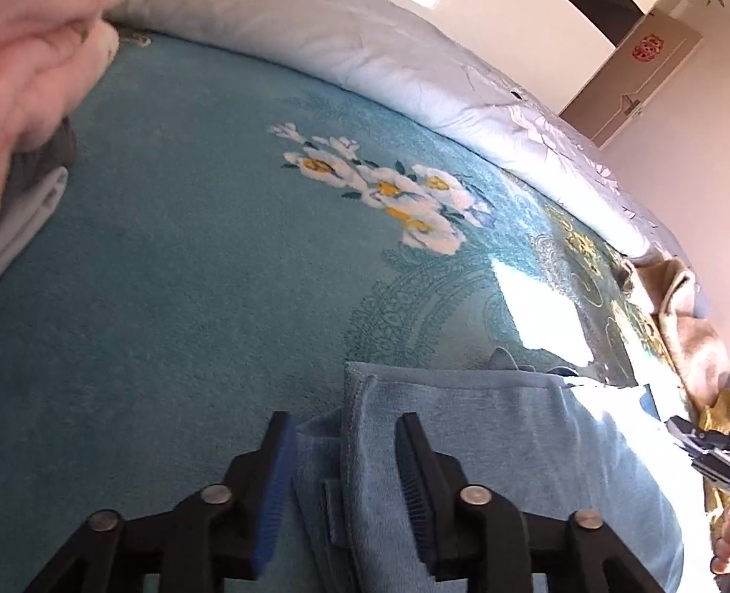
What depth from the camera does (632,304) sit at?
513mm

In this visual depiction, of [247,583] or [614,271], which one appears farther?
[614,271]

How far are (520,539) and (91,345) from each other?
164 mm

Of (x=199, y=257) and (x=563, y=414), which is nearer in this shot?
(x=199, y=257)

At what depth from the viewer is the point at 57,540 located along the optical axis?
8.0cm

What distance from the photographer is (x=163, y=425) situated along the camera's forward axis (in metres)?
0.129

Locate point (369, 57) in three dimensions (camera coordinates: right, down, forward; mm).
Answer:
(10, -286, 393)

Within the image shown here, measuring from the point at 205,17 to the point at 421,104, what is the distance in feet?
0.922

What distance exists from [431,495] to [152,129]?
280 millimetres

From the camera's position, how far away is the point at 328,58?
0.382 meters

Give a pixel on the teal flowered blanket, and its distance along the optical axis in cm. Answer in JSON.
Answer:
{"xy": [179, 288], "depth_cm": 16.9}

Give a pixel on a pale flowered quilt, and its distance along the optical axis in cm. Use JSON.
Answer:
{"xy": [303, 20], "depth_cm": 36.8}

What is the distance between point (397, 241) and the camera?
0.924ft

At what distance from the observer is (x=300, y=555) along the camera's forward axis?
4.87 inches

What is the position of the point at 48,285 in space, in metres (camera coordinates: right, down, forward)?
(-0.144, -0.008, 0.132)

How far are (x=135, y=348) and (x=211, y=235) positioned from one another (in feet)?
0.267

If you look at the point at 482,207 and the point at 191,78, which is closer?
the point at 191,78

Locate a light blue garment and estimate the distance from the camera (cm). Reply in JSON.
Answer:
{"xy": [490, 444], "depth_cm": 17.9}

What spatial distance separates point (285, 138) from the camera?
297 millimetres

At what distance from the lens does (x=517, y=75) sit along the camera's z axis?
4.976 ft
